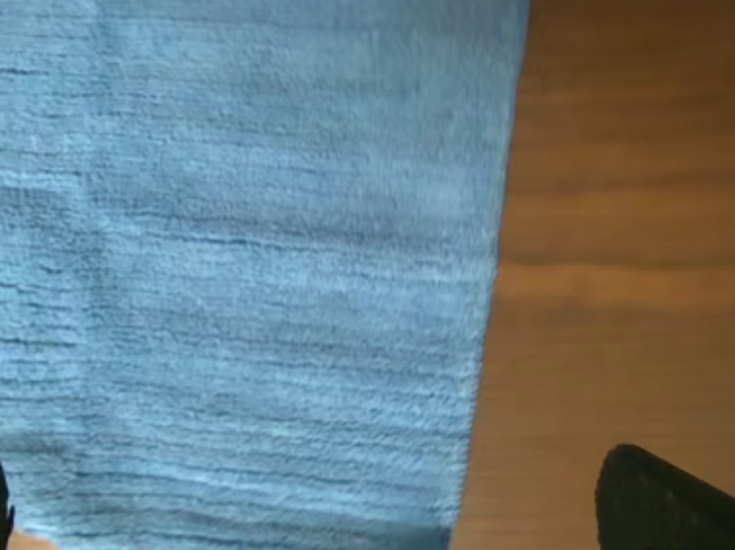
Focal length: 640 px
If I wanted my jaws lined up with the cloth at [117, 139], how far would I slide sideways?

Left 6.8 centimeters.

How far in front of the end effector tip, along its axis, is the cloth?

Roughly 16.7 centimeters.

